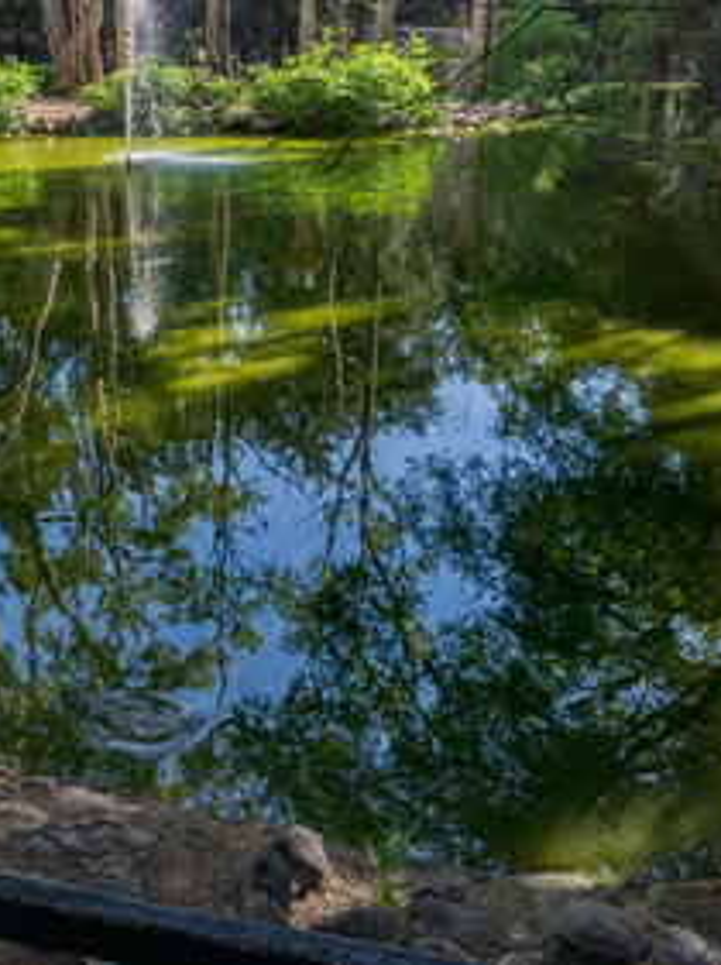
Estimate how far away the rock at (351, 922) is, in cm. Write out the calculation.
Edge pixels: (312, 924), (403, 940)
True size ~ 22.0 cm
Size in pixels = sqrt((403 - 312)**2 + (940 - 924)**2) = 92 px
Focal length ~ 1150 px
Depth = focal length * true size / size in pixels = 1150 * 22.0 / 92 = 275.0 cm
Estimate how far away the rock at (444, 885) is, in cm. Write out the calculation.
Edge pixels: (418, 883), (474, 891)
True size ~ 15.1 cm
Size in pixels = sqrt((474 - 418)**2 + (891 - 883)**2) = 57 px
Depth = focal length * true size / size in pixels = 1150 * 15.1 / 57 = 304.6 cm
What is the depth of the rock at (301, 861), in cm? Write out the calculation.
Edge pixels: (288, 826), (323, 888)
True size ~ 19.3 cm
Size in pixels = sqrt((323 - 288)**2 + (888 - 826)**2) = 71 px
Depth = focal length * true size / size in pixels = 1150 * 19.3 / 71 = 312.6 cm
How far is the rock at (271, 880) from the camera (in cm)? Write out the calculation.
Edge pixels: (273, 843), (273, 901)
True size ~ 15.3 cm
Size in pixels = 901 - 843 = 58 px
Depth = focal length * true size / size in pixels = 1150 * 15.3 / 58 = 303.4 cm
